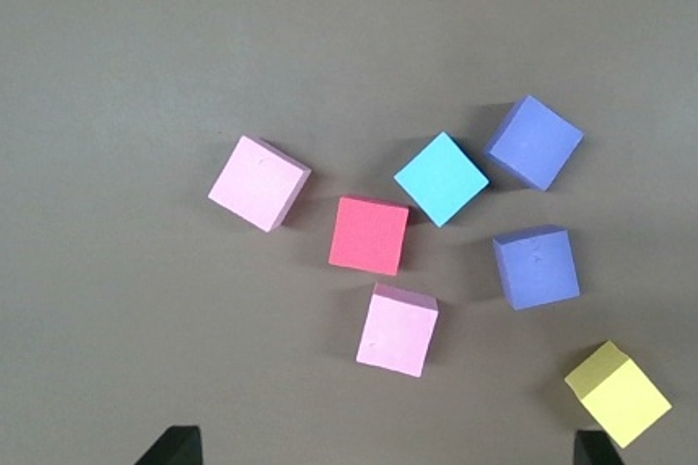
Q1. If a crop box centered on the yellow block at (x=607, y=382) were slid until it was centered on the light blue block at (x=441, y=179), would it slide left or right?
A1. Left

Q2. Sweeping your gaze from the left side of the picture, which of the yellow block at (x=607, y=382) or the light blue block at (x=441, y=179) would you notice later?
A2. The yellow block

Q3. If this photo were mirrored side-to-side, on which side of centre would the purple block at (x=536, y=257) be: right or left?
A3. Left

